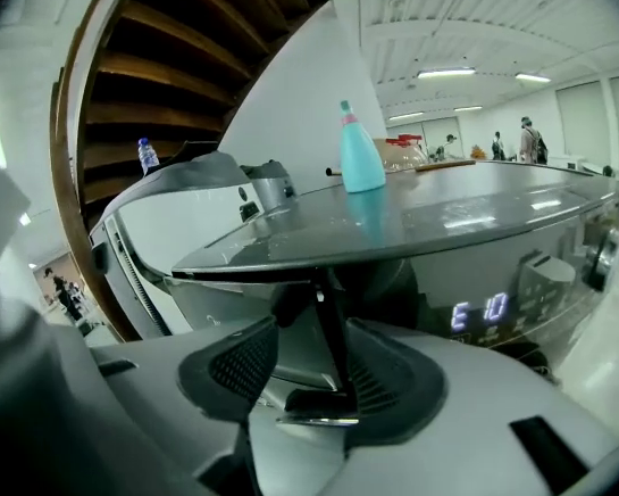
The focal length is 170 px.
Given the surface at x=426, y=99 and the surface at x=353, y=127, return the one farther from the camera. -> The surface at x=426, y=99
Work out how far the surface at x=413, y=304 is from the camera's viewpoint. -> 3.5 in
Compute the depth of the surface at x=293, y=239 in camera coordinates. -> 5.1 in
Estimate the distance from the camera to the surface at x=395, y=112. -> 127.0 in
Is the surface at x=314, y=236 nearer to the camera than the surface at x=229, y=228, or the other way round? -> The surface at x=314, y=236
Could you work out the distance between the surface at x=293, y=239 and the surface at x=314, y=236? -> 0.6 in
